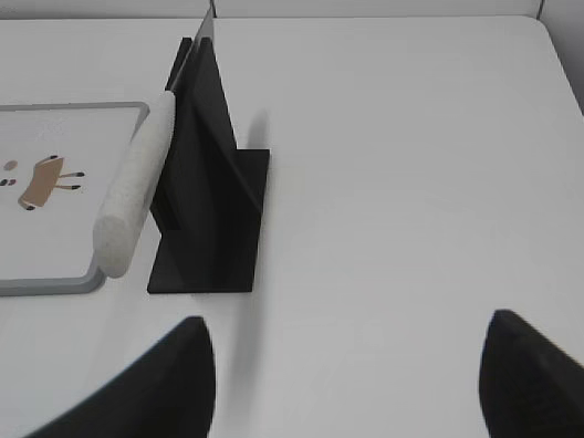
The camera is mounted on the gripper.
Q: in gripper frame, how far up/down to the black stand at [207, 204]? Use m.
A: 0.063 meters down
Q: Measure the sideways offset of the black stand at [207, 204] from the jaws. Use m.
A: 0.099 meters to the left
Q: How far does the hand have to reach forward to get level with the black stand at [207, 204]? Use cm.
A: around 27.6 centimeters
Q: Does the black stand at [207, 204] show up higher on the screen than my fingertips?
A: yes
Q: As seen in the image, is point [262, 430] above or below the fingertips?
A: below
